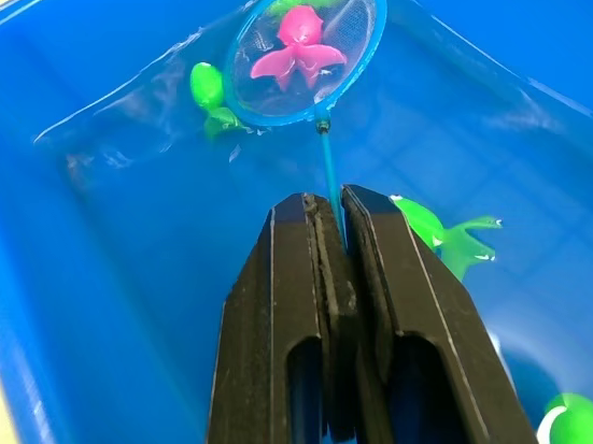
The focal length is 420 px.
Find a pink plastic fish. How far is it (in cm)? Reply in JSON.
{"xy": [302, 52], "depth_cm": 16.2}
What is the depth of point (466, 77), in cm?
18.2
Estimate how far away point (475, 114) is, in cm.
17.4
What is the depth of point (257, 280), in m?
0.064
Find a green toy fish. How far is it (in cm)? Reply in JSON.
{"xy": [463, 251], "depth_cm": 14.8}
